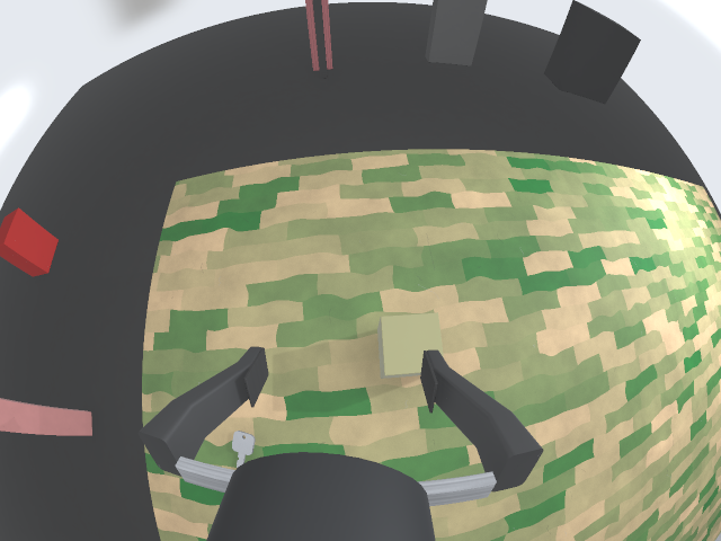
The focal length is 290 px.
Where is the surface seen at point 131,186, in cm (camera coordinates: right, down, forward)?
(-144.3, -52.8, 136.1)

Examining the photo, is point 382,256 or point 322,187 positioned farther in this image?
point 322,187

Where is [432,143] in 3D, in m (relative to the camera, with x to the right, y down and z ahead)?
(0.388, -0.687, 1.428)

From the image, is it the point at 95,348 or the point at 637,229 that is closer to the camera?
the point at 637,229

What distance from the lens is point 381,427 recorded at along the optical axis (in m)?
0.258

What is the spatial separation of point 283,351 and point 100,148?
2745mm

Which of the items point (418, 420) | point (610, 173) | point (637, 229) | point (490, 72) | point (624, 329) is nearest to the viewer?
point (418, 420)

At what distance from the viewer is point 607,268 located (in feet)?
1.078

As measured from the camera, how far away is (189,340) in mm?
291

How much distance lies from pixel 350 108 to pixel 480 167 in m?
1.442

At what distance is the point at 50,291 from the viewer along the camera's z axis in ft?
3.498

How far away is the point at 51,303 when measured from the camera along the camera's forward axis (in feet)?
3.391

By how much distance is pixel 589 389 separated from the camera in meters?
0.261

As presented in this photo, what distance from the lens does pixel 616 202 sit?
38.5 cm

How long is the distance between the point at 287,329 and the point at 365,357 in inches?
3.48

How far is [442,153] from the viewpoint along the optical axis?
40.8cm

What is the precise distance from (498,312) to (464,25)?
2.364m
